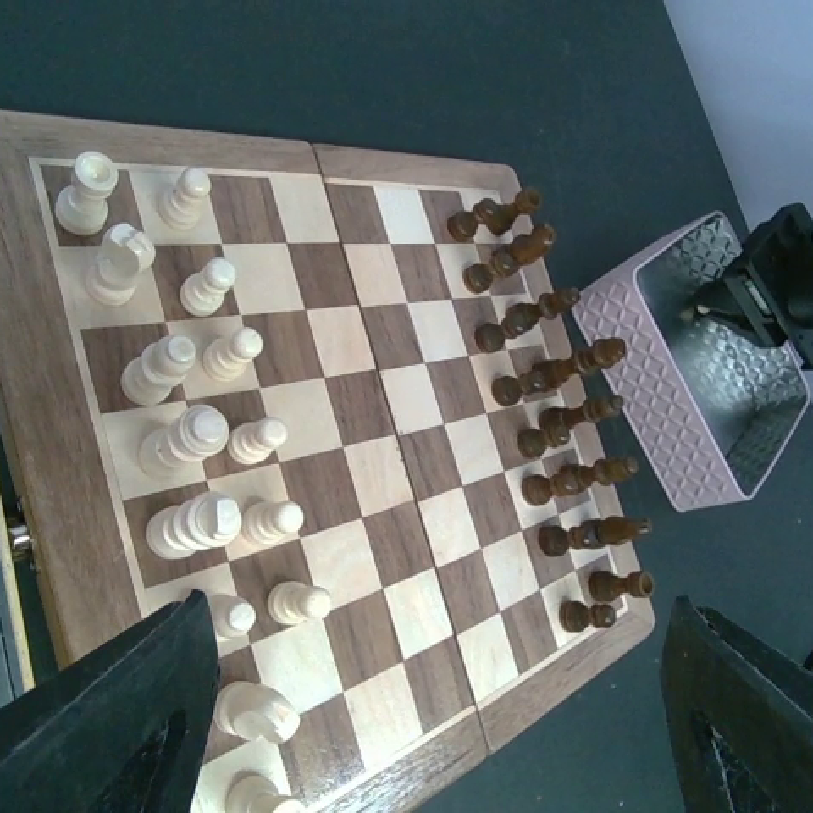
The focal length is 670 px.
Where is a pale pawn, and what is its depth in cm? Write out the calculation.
Location: (158, 371)
Edges: (143, 352), (176, 385)
Span in the image = √((176 - 143)² + (385 - 352)²) = 47 px
Actual span ≈ 1.5 cm
Depth = focal length × actual span / span in the image = 670 × 1.5 / 47 = 21.4 cm
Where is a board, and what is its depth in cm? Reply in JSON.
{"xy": [441, 652], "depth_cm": 28.5}
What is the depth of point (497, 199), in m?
0.385
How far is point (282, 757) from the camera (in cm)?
23.3
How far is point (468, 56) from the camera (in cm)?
44.3
